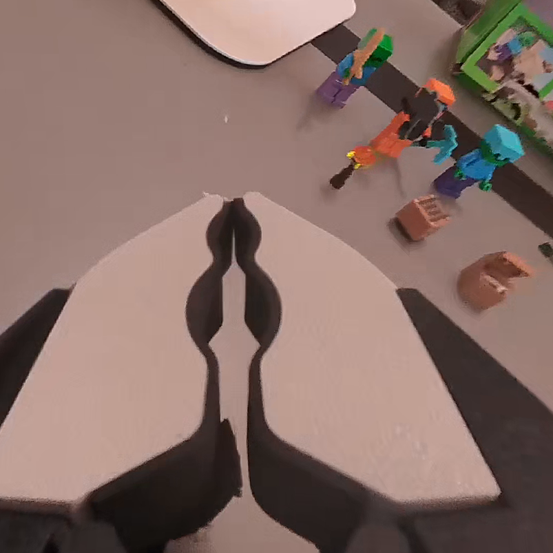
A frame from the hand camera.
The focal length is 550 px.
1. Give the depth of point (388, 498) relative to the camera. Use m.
0.067 metres
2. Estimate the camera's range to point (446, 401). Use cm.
7.9 centimetres
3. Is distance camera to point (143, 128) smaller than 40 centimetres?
yes
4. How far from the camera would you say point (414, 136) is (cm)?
28.2 centimetres
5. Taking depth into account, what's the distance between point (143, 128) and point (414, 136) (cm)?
14.1 centimetres
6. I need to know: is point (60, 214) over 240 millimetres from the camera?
no
